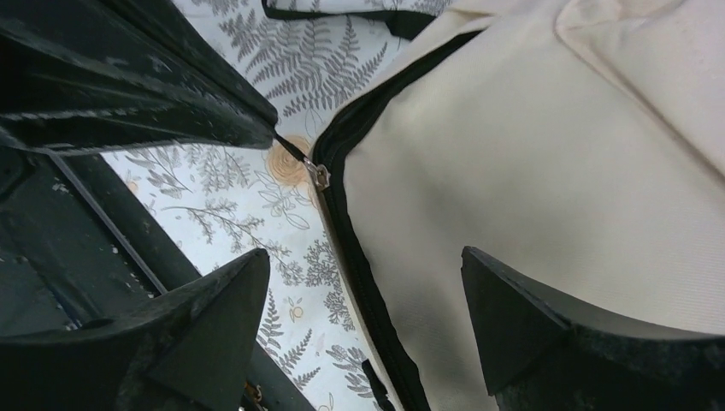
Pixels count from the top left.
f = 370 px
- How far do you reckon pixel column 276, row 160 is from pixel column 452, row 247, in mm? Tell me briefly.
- Estimated: 171mm.
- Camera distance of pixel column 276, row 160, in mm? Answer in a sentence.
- The depth is 292mm.
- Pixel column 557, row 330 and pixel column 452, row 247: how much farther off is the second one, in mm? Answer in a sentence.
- Pixel column 452, row 247 sits 102mm further back.
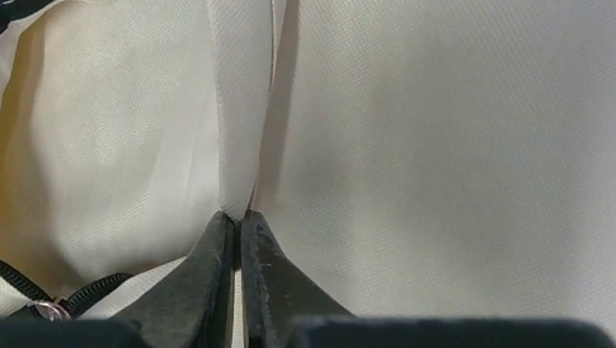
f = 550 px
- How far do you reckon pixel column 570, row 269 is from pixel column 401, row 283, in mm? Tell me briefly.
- Estimated: 44mm.
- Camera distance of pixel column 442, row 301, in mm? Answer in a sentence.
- The depth is 164mm.
